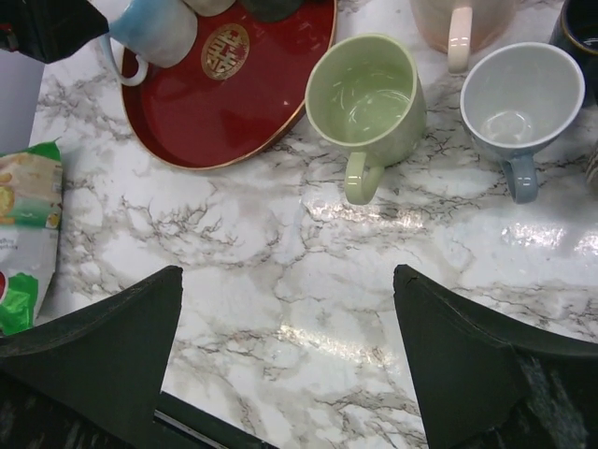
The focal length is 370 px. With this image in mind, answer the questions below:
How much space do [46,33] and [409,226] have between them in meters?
0.331

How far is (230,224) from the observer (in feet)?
1.376

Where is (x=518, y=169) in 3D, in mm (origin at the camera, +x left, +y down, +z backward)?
(-145, -38, -243)

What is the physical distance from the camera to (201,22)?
461 mm

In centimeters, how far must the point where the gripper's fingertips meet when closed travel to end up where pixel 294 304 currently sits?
23.6

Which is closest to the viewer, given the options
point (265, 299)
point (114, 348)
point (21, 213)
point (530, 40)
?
point (114, 348)

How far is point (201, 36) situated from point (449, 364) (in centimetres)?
48.5

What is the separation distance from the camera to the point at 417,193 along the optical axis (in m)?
0.336

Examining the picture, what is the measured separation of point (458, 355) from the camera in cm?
8.8

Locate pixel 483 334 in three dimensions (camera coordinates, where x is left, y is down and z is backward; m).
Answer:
(-0.039, 0.023, -0.079)

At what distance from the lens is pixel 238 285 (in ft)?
1.335

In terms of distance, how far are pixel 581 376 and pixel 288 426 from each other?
0.370 meters

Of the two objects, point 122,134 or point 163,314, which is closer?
point 163,314

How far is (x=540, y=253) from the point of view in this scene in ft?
0.956

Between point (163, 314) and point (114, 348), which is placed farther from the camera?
point (163, 314)

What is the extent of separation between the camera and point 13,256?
0.476 meters

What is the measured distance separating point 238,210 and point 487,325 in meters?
0.353

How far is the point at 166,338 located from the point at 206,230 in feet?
1.024

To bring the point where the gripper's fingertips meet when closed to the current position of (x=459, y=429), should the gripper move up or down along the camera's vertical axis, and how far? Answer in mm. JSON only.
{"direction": "down", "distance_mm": 30}

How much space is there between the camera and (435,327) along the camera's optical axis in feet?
0.337

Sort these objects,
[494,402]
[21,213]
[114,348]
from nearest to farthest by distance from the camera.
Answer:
1. [494,402]
2. [114,348]
3. [21,213]

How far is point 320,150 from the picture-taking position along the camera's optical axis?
1.250 ft

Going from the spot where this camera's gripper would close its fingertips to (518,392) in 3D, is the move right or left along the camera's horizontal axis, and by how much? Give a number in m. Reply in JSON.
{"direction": "right", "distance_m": 0.044}

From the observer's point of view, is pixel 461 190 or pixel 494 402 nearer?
pixel 494 402

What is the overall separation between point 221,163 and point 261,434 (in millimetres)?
298

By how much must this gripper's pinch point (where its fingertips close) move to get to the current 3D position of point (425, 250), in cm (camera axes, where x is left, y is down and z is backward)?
(-11.7, 0.2, -17.9)

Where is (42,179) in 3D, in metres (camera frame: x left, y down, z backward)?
(0.361, -0.066, -0.506)
